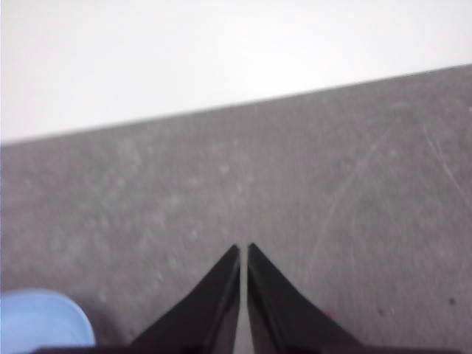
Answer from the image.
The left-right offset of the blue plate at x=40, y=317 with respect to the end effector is 0.173 m to the left.
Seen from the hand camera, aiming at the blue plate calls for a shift down.
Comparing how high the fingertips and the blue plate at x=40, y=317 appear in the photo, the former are higher.
